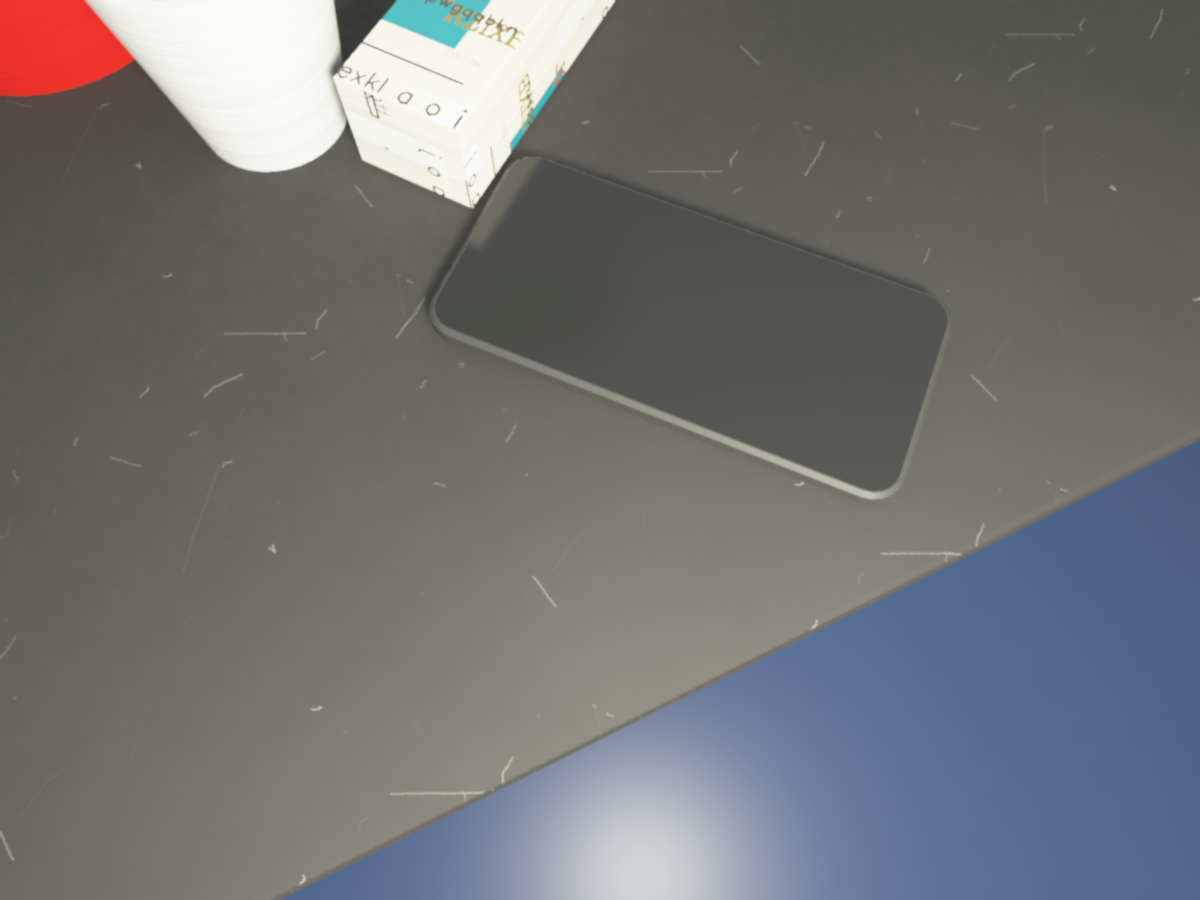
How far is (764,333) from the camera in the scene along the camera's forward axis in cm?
28.2

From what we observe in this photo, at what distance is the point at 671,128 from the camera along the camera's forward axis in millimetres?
323

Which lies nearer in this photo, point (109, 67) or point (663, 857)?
point (109, 67)

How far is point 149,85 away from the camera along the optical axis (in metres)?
0.33

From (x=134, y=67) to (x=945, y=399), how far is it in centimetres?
31.9

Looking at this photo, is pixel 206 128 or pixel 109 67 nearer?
pixel 206 128

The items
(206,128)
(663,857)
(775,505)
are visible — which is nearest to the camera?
(775,505)

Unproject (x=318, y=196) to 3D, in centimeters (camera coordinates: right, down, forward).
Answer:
(-10.0, -9.0, 31.0)

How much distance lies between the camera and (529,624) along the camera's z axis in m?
0.25

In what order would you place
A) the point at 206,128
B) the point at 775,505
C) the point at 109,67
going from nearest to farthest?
the point at 775,505 < the point at 206,128 < the point at 109,67

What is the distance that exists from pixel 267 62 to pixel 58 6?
0.324ft

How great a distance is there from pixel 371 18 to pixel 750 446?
0.23 meters

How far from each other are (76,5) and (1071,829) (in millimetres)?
1070

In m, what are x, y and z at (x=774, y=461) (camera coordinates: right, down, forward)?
(0.053, 0.004, 0.267)

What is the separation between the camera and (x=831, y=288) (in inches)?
11.35

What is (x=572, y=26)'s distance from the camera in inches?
12.52

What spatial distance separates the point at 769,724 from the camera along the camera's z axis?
0.95 metres

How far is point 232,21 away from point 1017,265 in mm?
260

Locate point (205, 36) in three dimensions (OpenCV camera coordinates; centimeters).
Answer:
(-11.1, -11.7, 24.7)

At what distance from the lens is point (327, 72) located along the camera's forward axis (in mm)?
290

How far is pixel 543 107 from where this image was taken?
12.82 inches

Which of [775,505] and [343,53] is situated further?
[343,53]

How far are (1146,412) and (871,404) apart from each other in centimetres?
9.2
